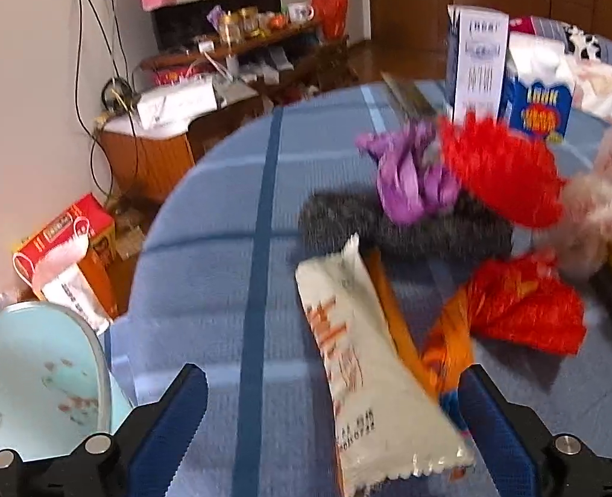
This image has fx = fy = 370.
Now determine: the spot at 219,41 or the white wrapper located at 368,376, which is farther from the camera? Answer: The spot at 219,41.
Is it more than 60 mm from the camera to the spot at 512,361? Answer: Yes.
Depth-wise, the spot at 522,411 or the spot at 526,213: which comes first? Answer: The spot at 522,411.
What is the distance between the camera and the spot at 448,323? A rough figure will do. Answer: About 159 mm.
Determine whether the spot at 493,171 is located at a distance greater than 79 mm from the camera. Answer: Yes.
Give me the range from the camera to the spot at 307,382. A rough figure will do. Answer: About 160 mm.
